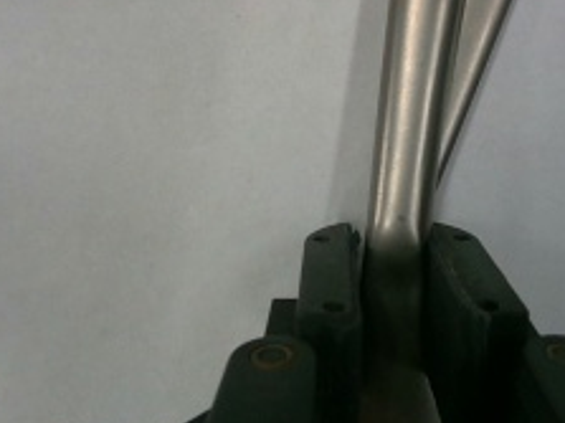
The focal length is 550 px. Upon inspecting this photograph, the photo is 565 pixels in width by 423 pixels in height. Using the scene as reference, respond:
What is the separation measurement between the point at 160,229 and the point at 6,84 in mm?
42

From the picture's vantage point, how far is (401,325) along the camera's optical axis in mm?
88

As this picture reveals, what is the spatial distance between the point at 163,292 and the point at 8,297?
3.3 cm

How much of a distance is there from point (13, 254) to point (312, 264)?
0.071 meters

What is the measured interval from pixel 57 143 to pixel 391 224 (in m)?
0.070

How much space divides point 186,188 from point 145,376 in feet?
0.134

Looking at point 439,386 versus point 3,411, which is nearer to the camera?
point 439,386

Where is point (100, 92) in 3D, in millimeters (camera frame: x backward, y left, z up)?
(-114, 36, 23)

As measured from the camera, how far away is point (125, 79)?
4.43 inches

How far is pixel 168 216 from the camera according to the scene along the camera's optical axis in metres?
0.114

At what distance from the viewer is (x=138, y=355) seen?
4.65 inches

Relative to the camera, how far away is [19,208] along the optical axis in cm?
11.9

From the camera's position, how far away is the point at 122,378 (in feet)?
0.391

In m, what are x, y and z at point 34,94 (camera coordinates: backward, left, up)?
(-0.116, 0.049, 0.023)

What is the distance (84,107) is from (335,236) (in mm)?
59

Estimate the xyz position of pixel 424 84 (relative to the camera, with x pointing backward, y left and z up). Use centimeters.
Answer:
(-8.6, -2.2, 2.0)

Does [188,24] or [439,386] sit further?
[188,24]

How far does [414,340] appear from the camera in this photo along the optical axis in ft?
0.289

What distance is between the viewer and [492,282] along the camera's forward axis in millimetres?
73

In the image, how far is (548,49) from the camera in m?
0.099
